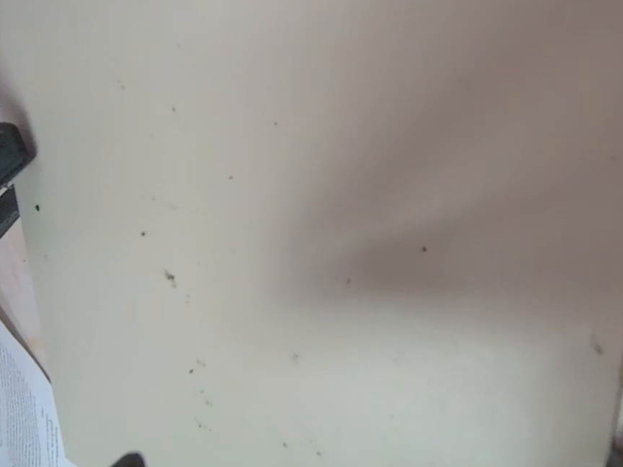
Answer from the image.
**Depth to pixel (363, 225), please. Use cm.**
10.8

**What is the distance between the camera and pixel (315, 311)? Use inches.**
4.9

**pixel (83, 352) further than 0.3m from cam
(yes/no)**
no

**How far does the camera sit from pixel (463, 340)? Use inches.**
4.1

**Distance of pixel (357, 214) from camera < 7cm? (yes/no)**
no

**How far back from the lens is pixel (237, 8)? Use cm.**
11.1

